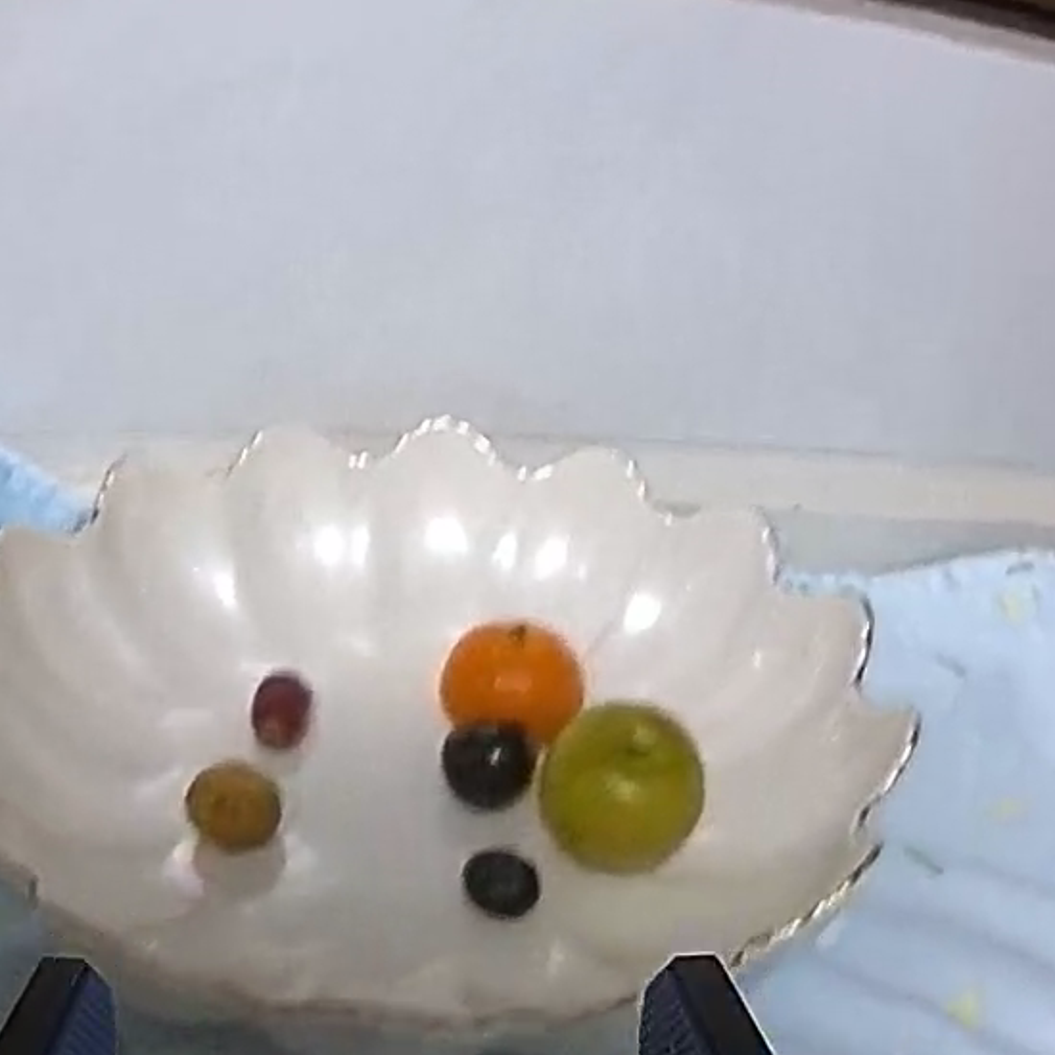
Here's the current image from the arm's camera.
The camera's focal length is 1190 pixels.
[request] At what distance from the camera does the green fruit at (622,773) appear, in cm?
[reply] 32.1 cm.
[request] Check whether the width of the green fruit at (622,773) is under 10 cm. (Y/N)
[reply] Y.
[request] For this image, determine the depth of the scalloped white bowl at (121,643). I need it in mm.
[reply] 401 mm.
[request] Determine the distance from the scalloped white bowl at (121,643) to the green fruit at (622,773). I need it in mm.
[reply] 179 mm.
